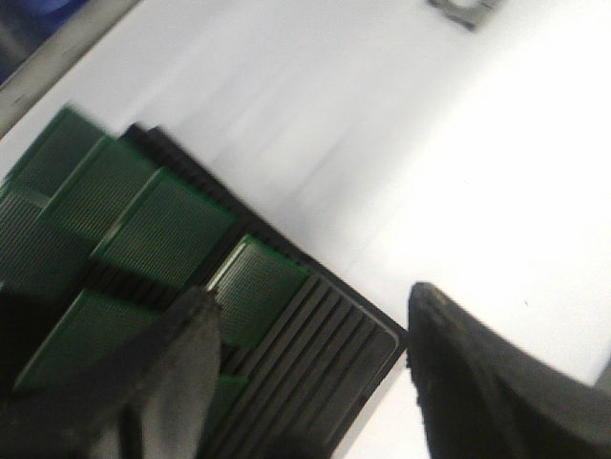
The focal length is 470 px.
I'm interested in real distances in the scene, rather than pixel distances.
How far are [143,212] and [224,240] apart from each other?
0.061m

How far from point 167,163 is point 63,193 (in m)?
0.084

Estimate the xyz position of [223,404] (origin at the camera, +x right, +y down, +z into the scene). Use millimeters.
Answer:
(-52, 123, 297)

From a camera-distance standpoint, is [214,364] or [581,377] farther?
[581,377]

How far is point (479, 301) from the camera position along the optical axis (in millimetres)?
327

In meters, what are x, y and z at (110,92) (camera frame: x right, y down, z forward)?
(-0.175, -0.103, 0.421)

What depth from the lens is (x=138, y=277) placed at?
333mm

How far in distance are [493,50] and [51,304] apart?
1.280ft

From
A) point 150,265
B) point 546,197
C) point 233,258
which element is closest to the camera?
point 233,258

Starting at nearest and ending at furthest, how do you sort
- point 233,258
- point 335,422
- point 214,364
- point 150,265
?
point 214,364 < point 233,258 < point 335,422 < point 150,265

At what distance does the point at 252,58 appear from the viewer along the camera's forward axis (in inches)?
16.16

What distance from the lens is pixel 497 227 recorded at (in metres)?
0.339

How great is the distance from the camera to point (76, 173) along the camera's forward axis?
28.5cm

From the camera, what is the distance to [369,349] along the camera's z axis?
0.966 feet

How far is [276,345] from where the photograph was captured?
0.305 m

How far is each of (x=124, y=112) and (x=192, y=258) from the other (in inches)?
6.54

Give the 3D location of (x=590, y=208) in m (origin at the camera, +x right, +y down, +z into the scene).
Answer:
(0.200, 0.000, 0.333)

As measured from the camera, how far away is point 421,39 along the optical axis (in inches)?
15.43

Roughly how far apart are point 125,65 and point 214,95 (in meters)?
0.093

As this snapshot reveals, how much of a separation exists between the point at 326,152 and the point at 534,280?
0.580ft

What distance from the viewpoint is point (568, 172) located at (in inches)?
13.48

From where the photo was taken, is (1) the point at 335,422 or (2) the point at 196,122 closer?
(1) the point at 335,422

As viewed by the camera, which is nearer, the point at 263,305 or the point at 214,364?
the point at 214,364
